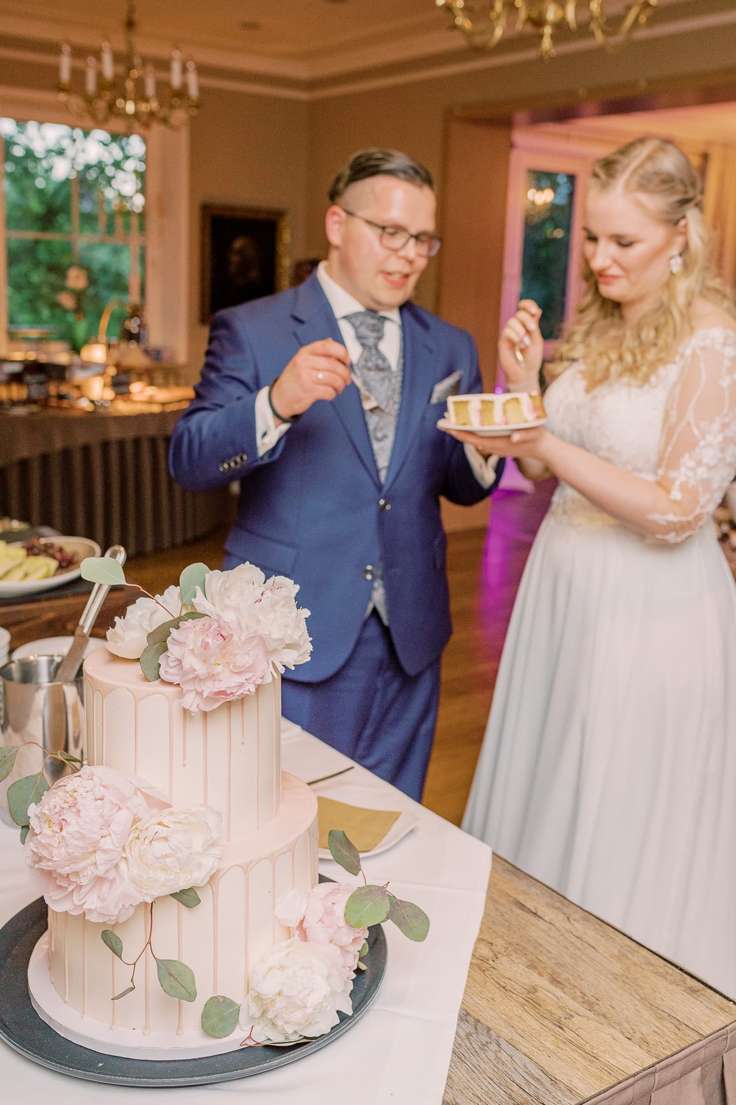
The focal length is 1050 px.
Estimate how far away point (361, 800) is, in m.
1.503
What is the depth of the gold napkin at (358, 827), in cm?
141.3
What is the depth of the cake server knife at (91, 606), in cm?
147.9
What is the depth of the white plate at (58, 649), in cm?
170.5
